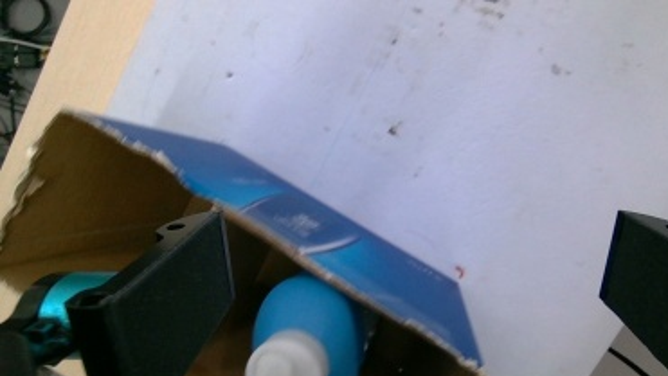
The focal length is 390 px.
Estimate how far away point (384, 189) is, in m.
0.346
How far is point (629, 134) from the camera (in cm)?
32.3
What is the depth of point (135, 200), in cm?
28.7
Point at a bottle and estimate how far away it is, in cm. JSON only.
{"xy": [301, 351], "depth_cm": 16.2}
